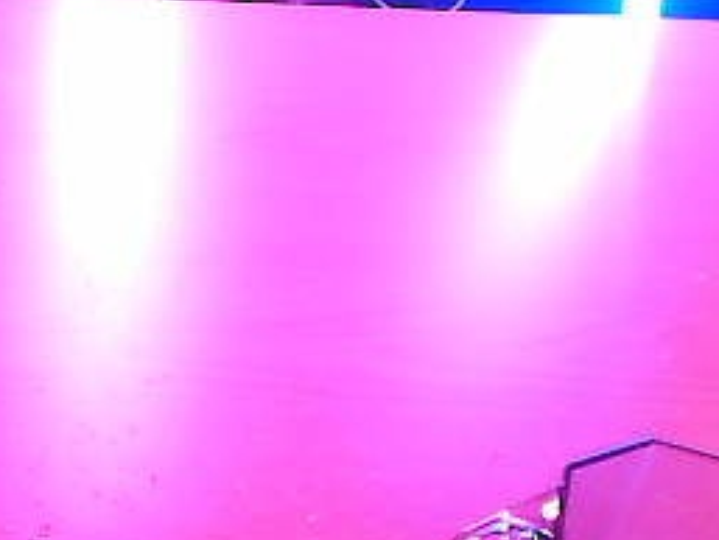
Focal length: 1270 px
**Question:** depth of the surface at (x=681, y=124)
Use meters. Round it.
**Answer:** 0.82 m

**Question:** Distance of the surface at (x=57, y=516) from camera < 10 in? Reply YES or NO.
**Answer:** NO

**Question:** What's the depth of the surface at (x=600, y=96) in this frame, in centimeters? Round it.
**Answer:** 84 cm

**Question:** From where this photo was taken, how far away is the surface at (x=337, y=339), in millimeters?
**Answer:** 579 mm

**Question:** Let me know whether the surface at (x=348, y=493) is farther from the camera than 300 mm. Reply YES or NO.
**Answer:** YES

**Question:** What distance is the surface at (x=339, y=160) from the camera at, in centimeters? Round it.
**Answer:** 72 cm

